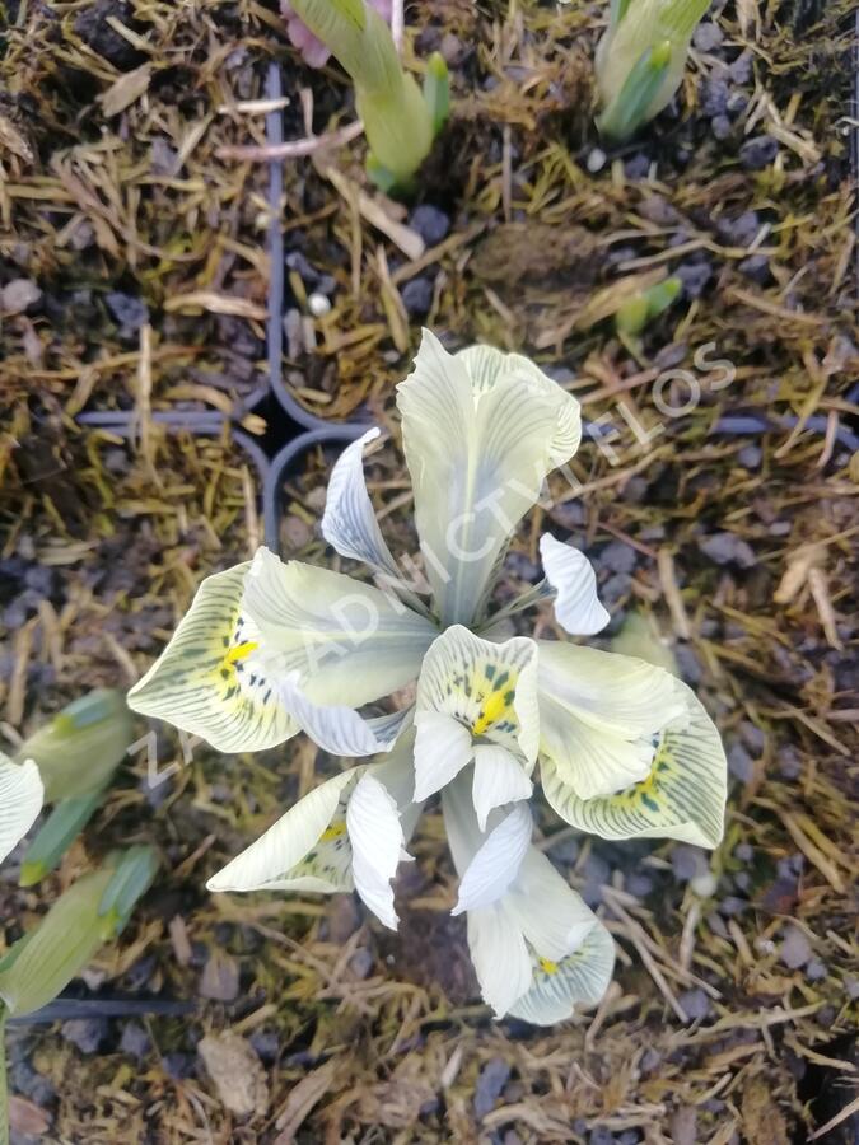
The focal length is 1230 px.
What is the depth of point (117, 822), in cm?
20.8
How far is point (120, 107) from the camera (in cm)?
21.9
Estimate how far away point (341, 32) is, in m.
0.177
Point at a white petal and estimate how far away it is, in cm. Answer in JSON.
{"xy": [476, 461], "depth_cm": 16.5}
